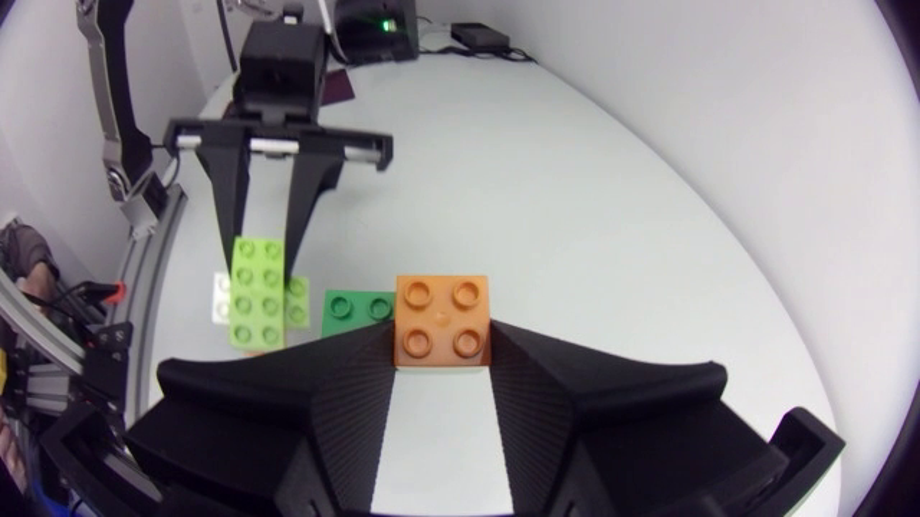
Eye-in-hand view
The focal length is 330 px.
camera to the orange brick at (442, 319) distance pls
It's 0.109 metres away.
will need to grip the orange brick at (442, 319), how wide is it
Close to 0.032 metres.
